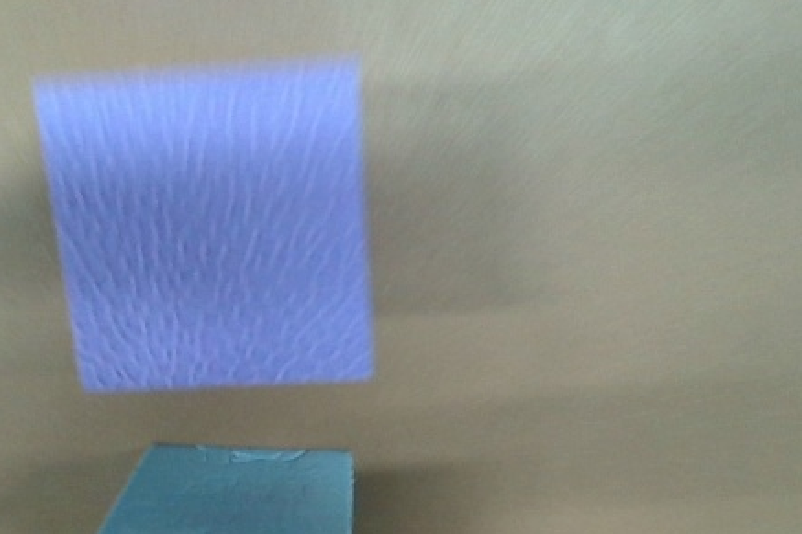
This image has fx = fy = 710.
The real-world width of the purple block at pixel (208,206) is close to 8.5 centimeters.
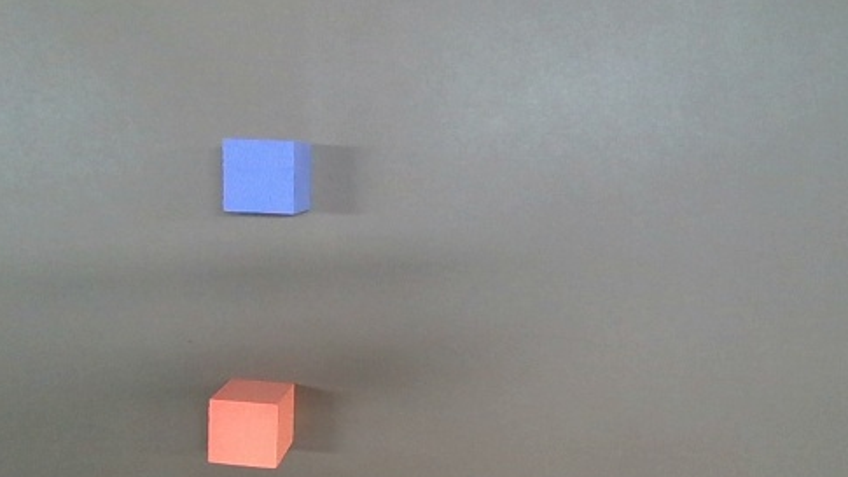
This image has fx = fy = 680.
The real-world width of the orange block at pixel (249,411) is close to 7.5 centimeters.
